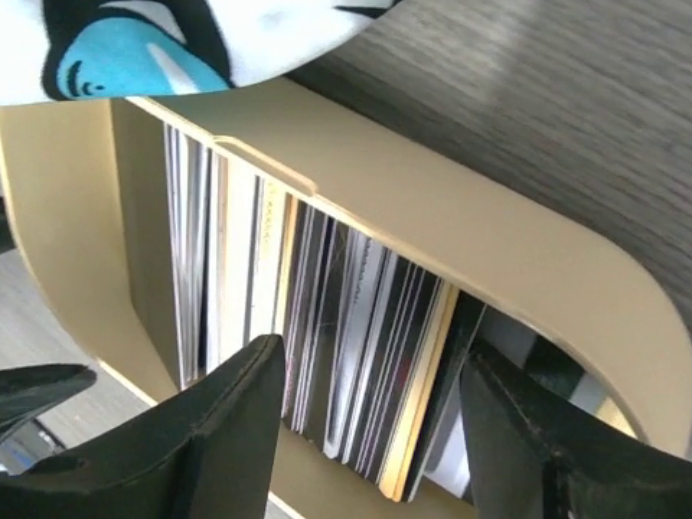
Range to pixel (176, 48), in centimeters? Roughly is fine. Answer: about 10 cm
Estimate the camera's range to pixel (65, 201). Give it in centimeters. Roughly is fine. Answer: about 20 cm
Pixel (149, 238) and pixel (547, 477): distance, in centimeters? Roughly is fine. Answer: about 16 cm
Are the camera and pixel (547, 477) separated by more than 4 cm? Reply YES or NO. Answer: YES
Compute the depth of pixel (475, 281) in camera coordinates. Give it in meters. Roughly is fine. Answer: about 0.10 m
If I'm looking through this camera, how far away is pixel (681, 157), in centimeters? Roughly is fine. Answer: about 11 cm
